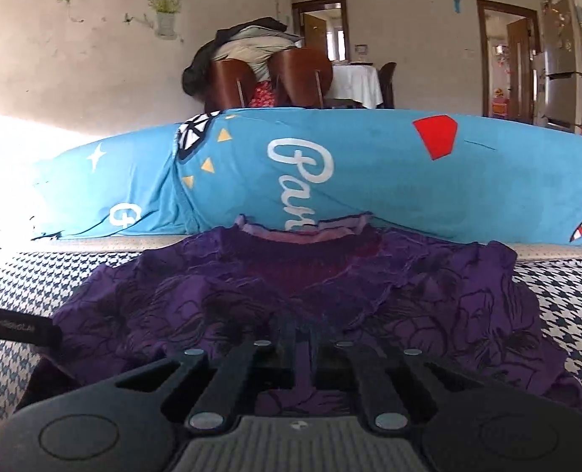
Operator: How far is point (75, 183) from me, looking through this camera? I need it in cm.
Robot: ~47.4 centimeters
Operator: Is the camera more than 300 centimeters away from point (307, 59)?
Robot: no
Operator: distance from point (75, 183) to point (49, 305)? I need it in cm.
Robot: ~25.7 centimeters
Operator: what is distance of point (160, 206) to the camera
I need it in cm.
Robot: ~43.3 centimeters
